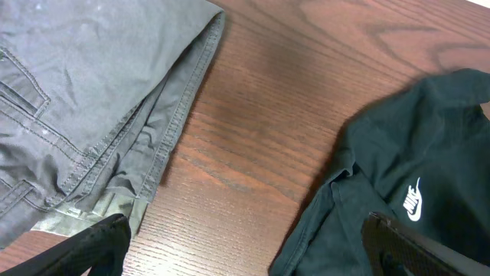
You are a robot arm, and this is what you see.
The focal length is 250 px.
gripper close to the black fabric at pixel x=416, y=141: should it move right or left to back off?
left
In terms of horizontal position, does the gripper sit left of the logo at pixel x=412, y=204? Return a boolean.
True
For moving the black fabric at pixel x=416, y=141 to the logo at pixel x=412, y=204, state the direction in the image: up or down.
down
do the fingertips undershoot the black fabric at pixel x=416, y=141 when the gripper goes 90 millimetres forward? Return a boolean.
True
